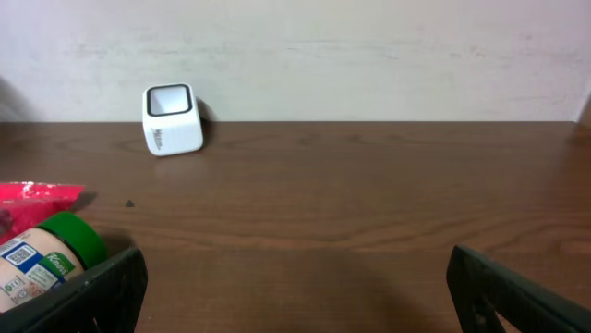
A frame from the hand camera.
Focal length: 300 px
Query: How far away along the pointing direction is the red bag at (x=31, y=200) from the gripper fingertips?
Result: The along-axis distance from the fingertips to the red bag at (x=31, y=200) works out to 219 millimeters.
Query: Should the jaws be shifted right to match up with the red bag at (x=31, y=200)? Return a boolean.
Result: False
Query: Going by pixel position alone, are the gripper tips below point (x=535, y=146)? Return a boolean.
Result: True.
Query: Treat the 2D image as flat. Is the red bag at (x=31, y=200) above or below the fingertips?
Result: The red bag at (x=31, y=200) appears above the fingertips in the 2D image.
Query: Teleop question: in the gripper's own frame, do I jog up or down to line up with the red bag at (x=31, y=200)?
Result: In the gripper's own frame, the vertical direction toward the red bag at (x=31, y=200) is down.
